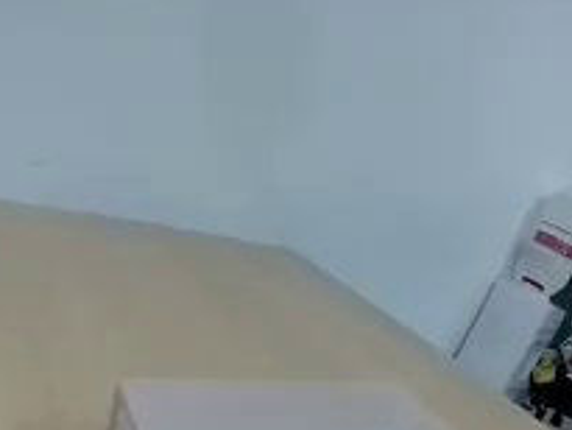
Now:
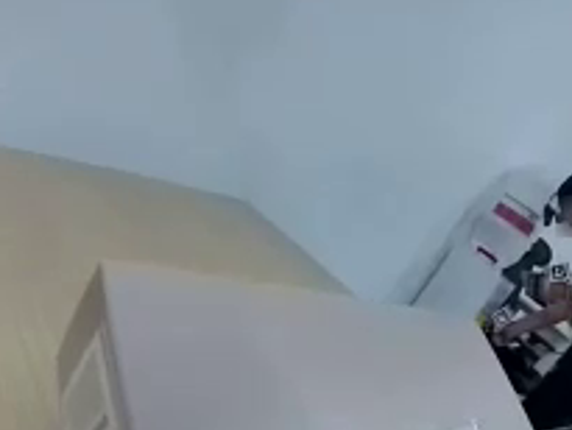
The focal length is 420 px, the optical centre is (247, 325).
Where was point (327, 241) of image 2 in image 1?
[373, 284]
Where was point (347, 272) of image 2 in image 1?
[395, 314]
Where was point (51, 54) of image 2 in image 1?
[105, 128]
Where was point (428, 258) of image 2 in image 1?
[475, 293]
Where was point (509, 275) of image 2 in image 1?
[557, 301]
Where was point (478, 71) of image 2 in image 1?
[498, 104]
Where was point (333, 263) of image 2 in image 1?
[381, 306]
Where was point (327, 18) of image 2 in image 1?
[349, 73]
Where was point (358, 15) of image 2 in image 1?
[377, 67]
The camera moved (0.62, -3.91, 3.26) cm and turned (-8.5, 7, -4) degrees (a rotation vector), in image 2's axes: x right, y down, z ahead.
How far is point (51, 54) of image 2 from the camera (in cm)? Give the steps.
Same point in image 1: (105, 128)
Lens distortion: too large to triangulate
Estimated depth ≈ 55.4 cm
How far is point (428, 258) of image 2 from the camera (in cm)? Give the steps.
Same point in image 1: (475, 293)
Lens distortion: too large to triangulate
Estimated depth ≈ 169.5 cm
